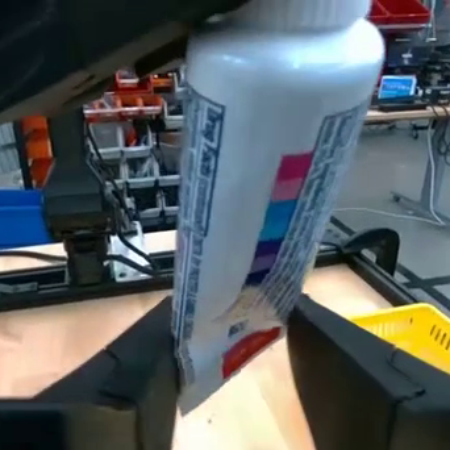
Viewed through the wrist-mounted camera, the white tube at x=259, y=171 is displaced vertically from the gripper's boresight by 4.4 centimetres up.
